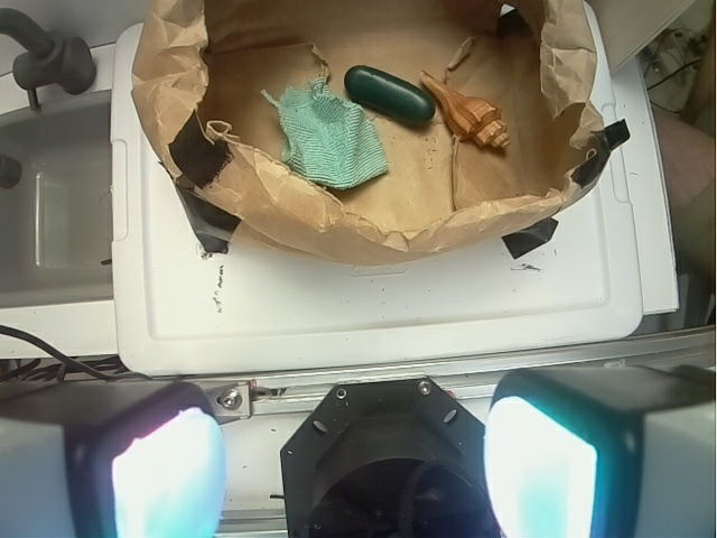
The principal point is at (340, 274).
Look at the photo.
Question: What is the position of the capsule expressed in the camera frame? Axes: x right, y down, z forward. Answer in inches.
Answer: (1.4, -5.3, 10.7)

